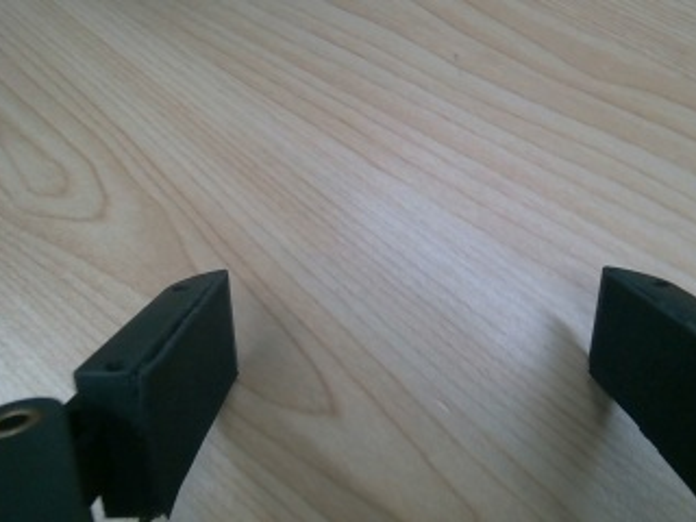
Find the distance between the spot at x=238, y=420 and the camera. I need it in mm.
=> 99 mm.
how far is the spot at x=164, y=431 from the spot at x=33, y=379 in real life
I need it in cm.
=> Roughly 5.9 cm.
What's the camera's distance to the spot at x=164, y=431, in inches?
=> The spot at x=164, y=431 sits about 2.5 in away.
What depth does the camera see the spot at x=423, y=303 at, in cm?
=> 10.9 cm or so.
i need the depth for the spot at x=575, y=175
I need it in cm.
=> Estimated at 12.3 cm.
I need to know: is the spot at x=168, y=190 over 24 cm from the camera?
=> No.
